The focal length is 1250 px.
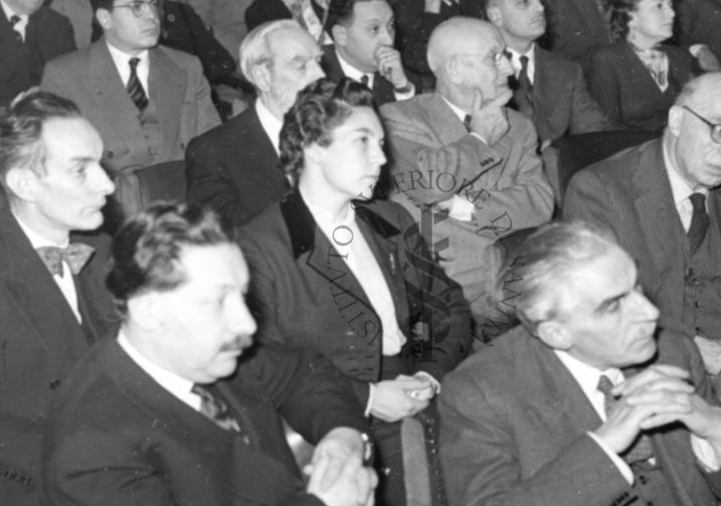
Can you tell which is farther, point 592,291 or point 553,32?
point 553,32

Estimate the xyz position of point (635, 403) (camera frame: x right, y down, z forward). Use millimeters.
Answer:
(465, 254, 2091)

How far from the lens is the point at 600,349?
7.41ft

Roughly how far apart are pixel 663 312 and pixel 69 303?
1.63 meters

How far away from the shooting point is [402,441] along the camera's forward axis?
8.21 feet

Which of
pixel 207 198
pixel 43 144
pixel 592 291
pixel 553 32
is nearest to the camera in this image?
pixel 592 291

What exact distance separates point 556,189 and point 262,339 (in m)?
1.82

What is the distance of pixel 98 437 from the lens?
1898 millimetres

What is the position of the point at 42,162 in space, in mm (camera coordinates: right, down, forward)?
(-678, -193, 2715)

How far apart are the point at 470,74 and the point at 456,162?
324 mm

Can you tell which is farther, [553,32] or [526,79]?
[553,32]

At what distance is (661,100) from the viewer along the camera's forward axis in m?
5.16

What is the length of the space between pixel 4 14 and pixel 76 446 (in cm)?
452

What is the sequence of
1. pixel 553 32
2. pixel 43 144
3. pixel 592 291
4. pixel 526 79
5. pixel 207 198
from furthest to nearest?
pixel 553 32
pixel 526 79
pixel 207 198
pixel 43 144
pixel 592 291

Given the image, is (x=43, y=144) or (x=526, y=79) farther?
(x=526, y=79)

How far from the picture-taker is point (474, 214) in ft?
12.6

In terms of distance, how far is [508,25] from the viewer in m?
5.14

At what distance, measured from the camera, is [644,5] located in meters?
5.13

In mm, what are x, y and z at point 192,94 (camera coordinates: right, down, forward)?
(-683, -644, 5151)

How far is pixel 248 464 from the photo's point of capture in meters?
2.06

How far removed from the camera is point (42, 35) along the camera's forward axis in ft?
19.8

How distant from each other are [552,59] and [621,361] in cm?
300

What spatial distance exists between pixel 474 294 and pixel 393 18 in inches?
67.5
